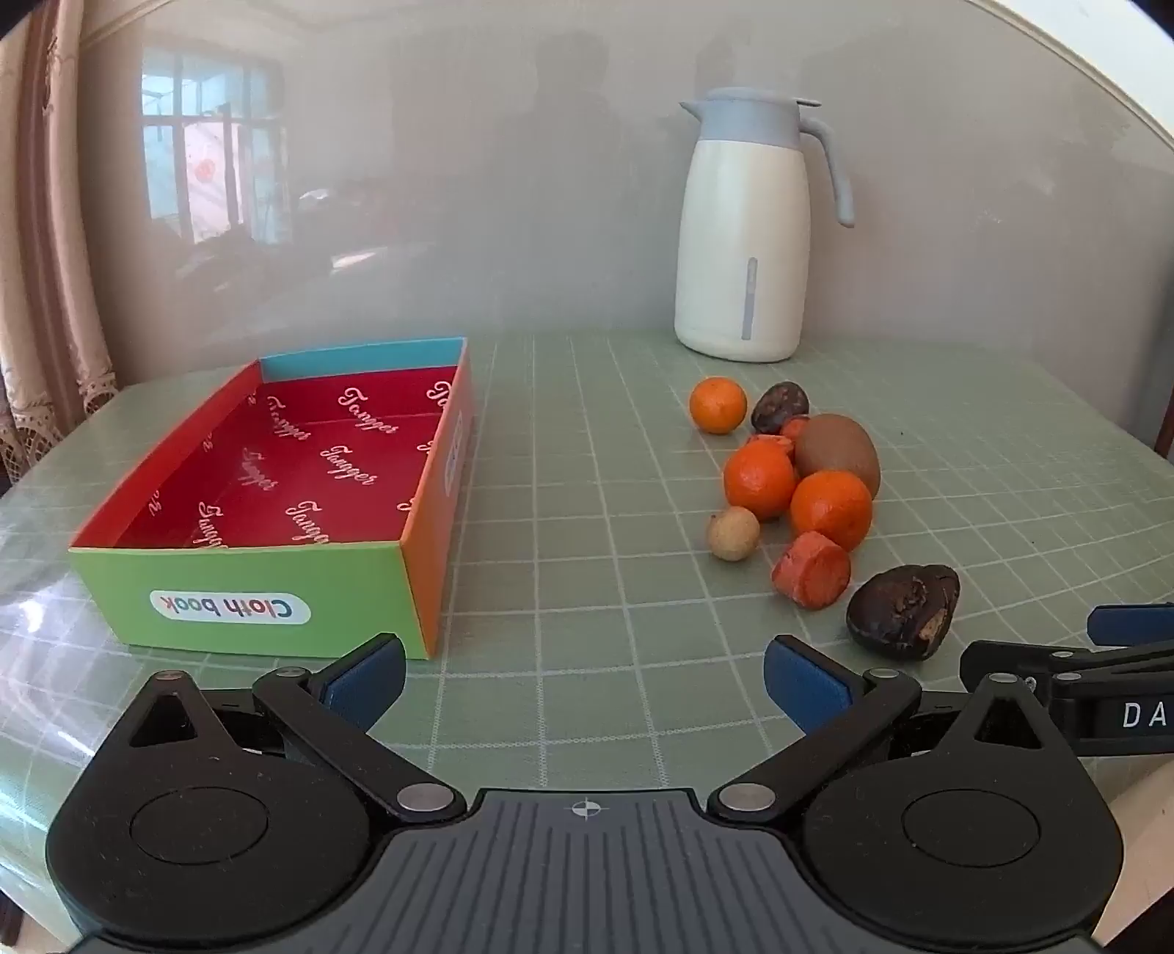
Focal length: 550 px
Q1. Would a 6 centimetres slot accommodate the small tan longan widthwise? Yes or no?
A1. Yes.

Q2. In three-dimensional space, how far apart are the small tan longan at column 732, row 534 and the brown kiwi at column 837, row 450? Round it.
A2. 9 centimetres.

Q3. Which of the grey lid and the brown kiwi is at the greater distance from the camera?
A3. The grey lid.

